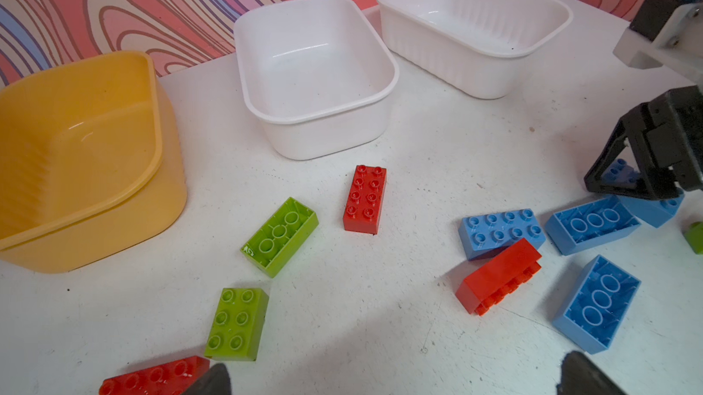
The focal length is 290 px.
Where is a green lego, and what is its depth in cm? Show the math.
Location: (272, 245)
Edges: (267, 221), (297, 249)
Apparent size = sqrt((297 - 267)^2 + (249 - 221)^2) = 41 px
Actual size ≈ 3.7 cm
Depth = focal length * actual size / apparent size = 290 * 3.7 / 41 = 26.2 cm
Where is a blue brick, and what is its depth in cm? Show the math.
Location: (588, 319)
Edges: (575, 342), (620, 268)
Apparent size = sqrt((620 - 575)^2 + (342 - 268)^2) = 87 px
Actual size ≈ 7.0 cm
Depth = focal length * actual size / apparent size = 290 * 7.0 / 87 = 23.3 cm
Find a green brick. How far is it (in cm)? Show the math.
Location: (243, 304)
Edges: (214, 319), (262, 329)
Apparent size = sqrt((262 - 214)^2 + (329 - 319)^2) = 49 px
Actual size ≈ 3.6 cm
Depth = focal length * actual size / apparent size = 290 * 3.6 / 49 = 21.3 cm
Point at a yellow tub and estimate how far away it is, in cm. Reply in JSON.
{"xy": [71, 174], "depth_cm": 33.2}
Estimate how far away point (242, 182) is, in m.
0.318
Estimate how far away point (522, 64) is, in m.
0.326
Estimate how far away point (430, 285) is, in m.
0.248
